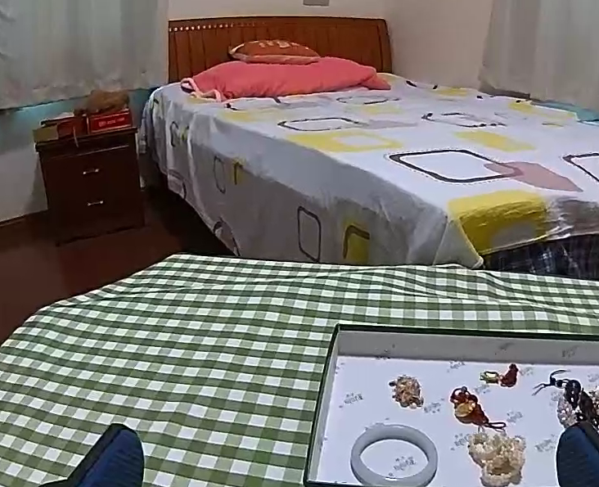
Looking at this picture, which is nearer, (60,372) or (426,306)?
(60,372)

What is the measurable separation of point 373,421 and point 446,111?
1.49 metres

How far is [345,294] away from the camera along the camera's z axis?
0.63 m

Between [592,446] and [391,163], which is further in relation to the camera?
[391,163]

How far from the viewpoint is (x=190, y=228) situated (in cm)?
221.7

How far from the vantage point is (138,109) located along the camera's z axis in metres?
2.39

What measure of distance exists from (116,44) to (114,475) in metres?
2.51

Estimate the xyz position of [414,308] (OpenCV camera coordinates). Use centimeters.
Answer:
(13.6, 7.6, 58.6)

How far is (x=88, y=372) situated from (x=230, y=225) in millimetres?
1072

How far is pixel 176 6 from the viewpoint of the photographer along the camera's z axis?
93.96 inches

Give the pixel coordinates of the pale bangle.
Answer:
(394, 457)

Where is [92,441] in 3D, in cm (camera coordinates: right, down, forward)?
(-18.9, 17.1, 40.0)

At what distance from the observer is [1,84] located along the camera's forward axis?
77.10 inches

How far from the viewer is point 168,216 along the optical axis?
239.3 centimetres

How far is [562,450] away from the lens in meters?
0.10

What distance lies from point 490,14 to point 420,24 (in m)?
0.56

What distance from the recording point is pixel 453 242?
73.1cm

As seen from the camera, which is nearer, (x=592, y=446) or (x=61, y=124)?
(x=592, y=446)
